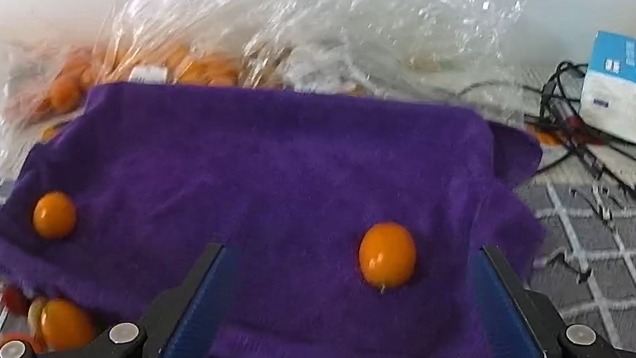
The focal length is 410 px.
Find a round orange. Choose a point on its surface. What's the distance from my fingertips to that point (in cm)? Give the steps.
Where the fingertips would meet: at (356, 257), depth ≈ 12.9 cm
Round orange: at (386, 251), depth ≈ 21.3 cm
Forward = object depth - fingertip depth = 21.3 - 12.9 = 8.4 cm
Right of the fingertips ≈ 1.7 cm
Down from the fingertips ≈ 2.0 cm
Straight-line distance = √(forward² + right² + down²) = √(8.4² + 1.7² + 2.0²) = 8.8 cm
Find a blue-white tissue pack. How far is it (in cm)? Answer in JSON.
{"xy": [624, 85], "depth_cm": 31.0}
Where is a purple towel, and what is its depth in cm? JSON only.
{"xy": [286, 179], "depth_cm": 29.3}
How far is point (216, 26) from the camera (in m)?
0.395
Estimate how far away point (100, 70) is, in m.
0.390
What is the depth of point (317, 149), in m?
0.317
